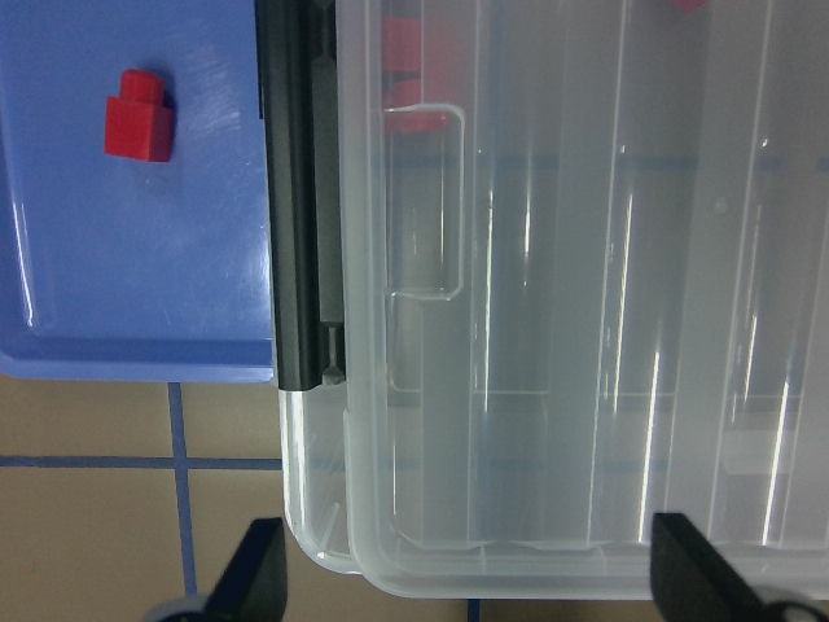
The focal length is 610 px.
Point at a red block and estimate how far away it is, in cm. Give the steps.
Position in the image: (139, 122)
Opposite edges: (138, 70), (138, 158)
Size in the image = 158 - 70 = 88 px
Actual size ~ 5.9 cm
Distance = focal length * actual size / size in the image = 610 * 5.9 / 88 = 40.9 cm
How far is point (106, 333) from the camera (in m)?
0.471
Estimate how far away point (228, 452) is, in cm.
49.5
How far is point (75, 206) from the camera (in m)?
0.448
